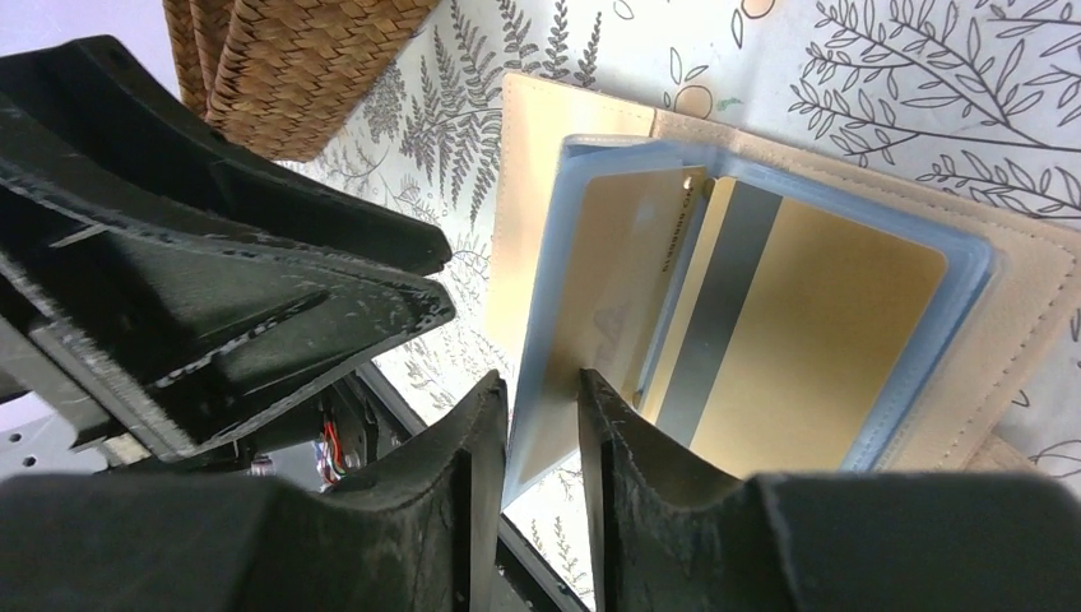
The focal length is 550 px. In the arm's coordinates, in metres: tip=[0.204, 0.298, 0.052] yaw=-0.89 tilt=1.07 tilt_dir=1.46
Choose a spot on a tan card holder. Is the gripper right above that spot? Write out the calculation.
Tan card holder: pixel (1022, 309)
Going straight down, the gripper lands at: (631, 357)
Error right in the image ≈ 0.089 m
Error up in the image ≈ 0.027 m
Image right, in the arm's axes = (cos(yaw), sin(yaw)) = (cos(-0.89), sin(-0.89)) = (0.629, -0.777)
Image up, in the arm's axes = (-sin(yaw), cos(yaw)) = (0.777, 0.629)
Move = error right × image right + error up × image up = 0.089 × (0.629, -0.777) + 0.027 × (0.777, 0.629) = (0.077, -0.052) m
Goal = tip + move = (0.204, 0.298) + (0.077, -0.052) = (0.281, 0.246) m
Length of the move = √(0.077² + (-0.052)²) = 0.093 m
Lined up (within 0.02 m)? 0.093 ≥ 0.02, so no
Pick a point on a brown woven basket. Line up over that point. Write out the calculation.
Brown woven basket: pixel (283, 60)
Going straight down, the gripper lands at: (631, 357)
Error right in the image ≈ -0.188 m
Error up in the image ≈ 0.116 m
Image right, in the arm's axes = (cos(yaw), sin(yaw)) = (cos(-0.89), sin(-0.89)) = (0.629, -0.777)
Image up, in the arm's axes = (-sin(yaw), cos(yaw)) = (0.777, 0.629)
Move = error right × image right + error up × image up = -0.188 × (0.629, -0.777) + 0.116 × (0.777, 0.629) = (-0.028, 0.219) m
Goal = tip + move = (0.204, 0.298) + (-0.028, 0.219) = (0.176, 0.517) m
Length of the move = √((-0.028)² + 0.219²) = 0.221 m
Lined up before moving (within 0.02 m)? 0.221 ≥ 0.02, so no
